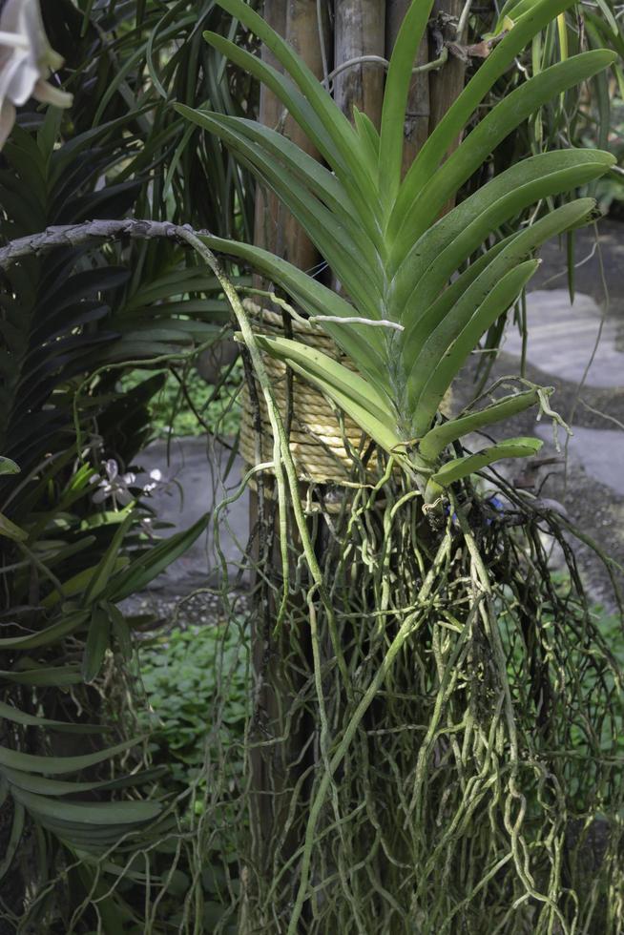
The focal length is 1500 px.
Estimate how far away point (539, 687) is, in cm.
176.9
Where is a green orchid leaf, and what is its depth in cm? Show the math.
Location: (475, 422)
Edges: (419, 449), (538, 392)
Size in the image = sqrt((538 - 419)^2 + (449 - 392)^2) = 132 px
True size: about 13.0 cm
Distance = focal length * true size / size in the image = 1500 * 13.0 / 132 = 147.7 cm
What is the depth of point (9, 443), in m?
1.921
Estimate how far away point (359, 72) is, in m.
1.655
